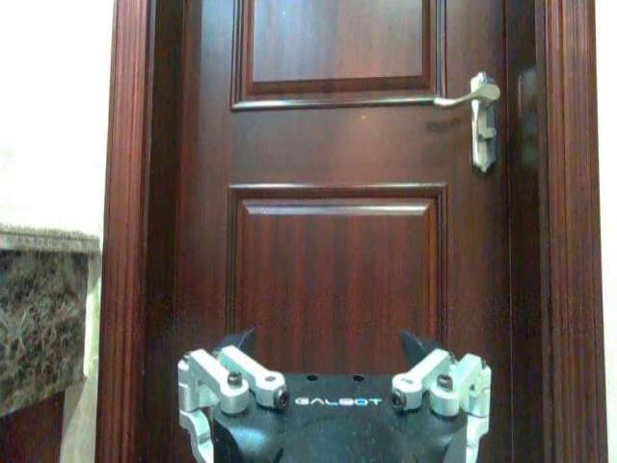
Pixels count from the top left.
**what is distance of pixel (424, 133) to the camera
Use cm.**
roughly 64.9 centimetres

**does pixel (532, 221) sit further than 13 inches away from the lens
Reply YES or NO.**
YES

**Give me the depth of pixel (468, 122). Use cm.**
roughly 64.0 centimetres

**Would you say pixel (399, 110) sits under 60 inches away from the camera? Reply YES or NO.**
YES

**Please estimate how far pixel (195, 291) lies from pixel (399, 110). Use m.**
roughly 0.526 metres

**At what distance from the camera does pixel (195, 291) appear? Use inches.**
roughly 26.8 inches

